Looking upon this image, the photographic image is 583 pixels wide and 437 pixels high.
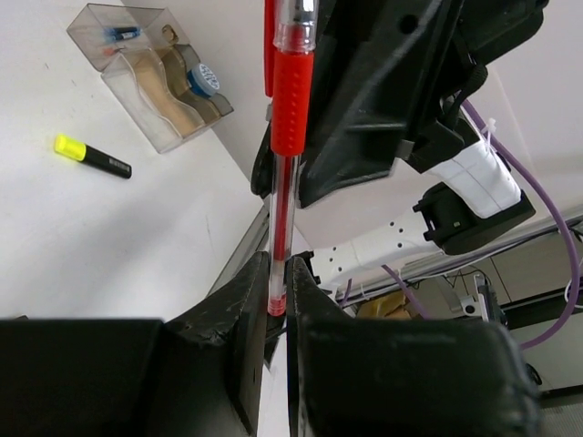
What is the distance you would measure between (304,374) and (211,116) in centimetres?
71.6

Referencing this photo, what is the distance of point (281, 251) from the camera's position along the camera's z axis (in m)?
0.14

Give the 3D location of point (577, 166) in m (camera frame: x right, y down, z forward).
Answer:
(0.575, -0.112, 0.710)

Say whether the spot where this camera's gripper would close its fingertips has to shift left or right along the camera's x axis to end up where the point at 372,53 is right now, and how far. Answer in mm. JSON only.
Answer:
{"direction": "right", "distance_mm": 37}

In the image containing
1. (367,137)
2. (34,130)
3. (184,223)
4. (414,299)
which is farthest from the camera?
(414,299)

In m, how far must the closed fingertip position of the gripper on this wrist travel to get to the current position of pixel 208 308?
0.06

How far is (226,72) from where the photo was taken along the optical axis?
77.8 cm

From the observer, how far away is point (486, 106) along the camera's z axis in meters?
0.69

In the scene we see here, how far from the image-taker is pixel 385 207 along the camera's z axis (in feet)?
2.82

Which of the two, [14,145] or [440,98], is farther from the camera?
[14,145]

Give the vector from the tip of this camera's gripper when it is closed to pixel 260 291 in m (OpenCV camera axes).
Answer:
(-0.003, 0.003, -0.048)

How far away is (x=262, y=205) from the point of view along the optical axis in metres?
0.85

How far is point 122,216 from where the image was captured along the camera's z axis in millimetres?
498

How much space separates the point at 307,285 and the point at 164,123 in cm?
58.2

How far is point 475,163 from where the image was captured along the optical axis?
0.36 m

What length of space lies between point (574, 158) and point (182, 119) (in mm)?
761

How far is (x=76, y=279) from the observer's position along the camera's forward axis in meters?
0.41

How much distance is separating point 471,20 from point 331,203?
68.1cm

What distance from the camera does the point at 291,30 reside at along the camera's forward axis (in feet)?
0.28

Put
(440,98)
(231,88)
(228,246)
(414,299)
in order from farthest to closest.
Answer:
(414,299) > (231,88) > (228,246) > (440,98)

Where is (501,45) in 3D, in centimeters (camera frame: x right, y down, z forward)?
(13.6, -11.4, 22.9)

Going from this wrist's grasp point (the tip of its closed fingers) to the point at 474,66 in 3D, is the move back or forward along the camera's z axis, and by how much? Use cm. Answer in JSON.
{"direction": "forward", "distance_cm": 8.5}

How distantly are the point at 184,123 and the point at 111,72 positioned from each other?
13.6 centimetres

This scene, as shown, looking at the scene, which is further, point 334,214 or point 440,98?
point 334,214

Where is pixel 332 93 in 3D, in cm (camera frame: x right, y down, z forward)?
(1.8, -5.5, 15.2)

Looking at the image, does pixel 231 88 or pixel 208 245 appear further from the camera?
pixel 231 88
